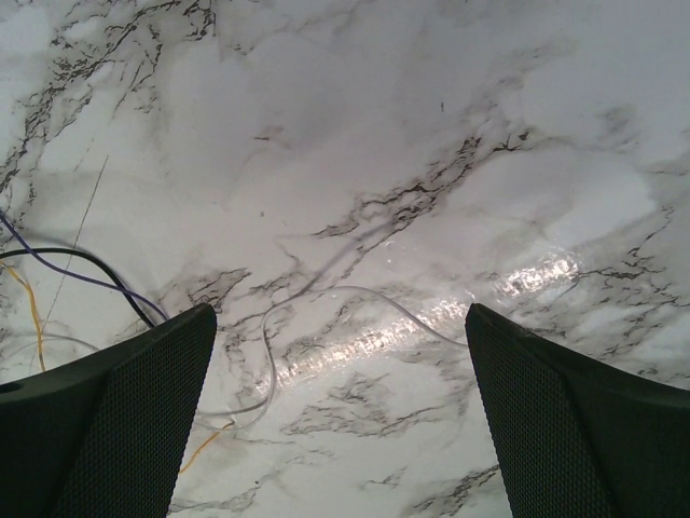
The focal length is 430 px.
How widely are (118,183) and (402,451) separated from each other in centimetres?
20.6

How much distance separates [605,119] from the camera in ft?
0.53

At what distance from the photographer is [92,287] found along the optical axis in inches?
9.09

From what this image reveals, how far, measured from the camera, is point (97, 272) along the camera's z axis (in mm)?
227

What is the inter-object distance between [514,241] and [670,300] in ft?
0.24

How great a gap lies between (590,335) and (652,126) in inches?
3.64

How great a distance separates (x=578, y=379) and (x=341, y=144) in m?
0.13

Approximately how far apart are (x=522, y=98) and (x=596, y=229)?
6.4 centimetres

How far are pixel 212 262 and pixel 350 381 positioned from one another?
95 mm

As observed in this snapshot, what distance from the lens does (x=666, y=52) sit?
152mm

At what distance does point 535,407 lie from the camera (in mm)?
94

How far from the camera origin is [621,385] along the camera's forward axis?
0.07 metres

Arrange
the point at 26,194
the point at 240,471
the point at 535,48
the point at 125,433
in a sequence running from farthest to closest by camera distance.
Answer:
1. the point at 240,471
2. the point at 26,194
3. the point at 535,48
4. the point at 125,433

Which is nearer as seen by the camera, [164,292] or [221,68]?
[221,68]

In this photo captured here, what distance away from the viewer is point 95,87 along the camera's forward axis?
190 mm

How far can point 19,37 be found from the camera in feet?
0.61

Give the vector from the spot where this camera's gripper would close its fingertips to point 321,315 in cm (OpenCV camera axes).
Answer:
(-0.7, 0.9, 6.5)

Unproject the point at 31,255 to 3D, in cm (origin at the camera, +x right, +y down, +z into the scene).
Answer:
(-17.3, -0.3, 22.9)

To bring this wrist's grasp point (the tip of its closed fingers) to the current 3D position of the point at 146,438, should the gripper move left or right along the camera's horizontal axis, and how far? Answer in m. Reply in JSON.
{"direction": "left", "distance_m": 0.040}

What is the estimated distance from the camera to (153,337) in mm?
107

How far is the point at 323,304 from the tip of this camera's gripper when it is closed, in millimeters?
63

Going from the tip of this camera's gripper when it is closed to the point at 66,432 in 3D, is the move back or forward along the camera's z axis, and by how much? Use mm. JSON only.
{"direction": "back", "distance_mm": 80}

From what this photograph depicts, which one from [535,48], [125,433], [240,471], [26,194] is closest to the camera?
[125,433]

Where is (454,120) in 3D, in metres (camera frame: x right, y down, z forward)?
(0.044, -0.057, 0.171)

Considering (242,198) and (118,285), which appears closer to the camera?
(242,198)

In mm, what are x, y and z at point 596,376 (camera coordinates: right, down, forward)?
(49, 22, 82)

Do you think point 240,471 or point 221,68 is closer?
point 221,68
